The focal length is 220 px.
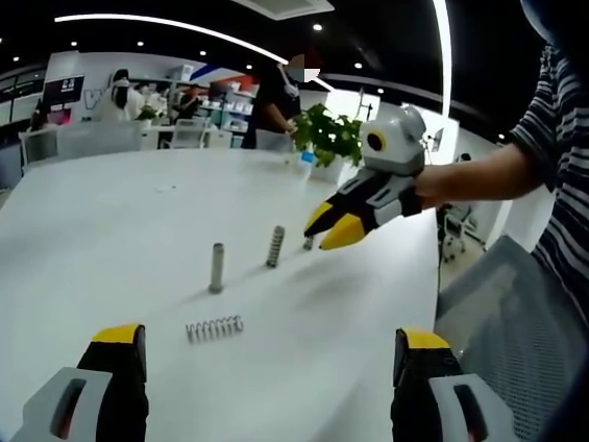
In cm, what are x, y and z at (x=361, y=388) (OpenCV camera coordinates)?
(6.4, 14.9, 15.0)

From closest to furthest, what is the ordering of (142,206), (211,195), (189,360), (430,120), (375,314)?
(189,360) → (375,314) → (142,206) → (211,195) → (430,120)

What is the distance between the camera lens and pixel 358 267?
1.136ft

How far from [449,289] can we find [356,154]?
0.698 m

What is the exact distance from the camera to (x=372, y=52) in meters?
3.148

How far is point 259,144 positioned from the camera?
1474mm

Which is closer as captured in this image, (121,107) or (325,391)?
(325,391)

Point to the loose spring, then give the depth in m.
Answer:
(215, 327), 0.179 m

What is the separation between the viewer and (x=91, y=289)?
0.153 metres

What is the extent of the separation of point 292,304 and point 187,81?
533.7 cm

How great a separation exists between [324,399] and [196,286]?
0.583 feet

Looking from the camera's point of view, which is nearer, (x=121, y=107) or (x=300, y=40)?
(x=121, y=107)

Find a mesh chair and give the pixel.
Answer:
[514,313]

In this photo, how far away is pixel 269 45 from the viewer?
140.27 inches

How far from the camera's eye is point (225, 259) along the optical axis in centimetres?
28.3

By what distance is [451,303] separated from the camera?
287 millimetres

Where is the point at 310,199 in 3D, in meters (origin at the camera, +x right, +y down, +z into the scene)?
(0.045, -0.061, 0.625)

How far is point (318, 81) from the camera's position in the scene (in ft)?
16.179

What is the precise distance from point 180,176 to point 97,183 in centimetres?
25.2
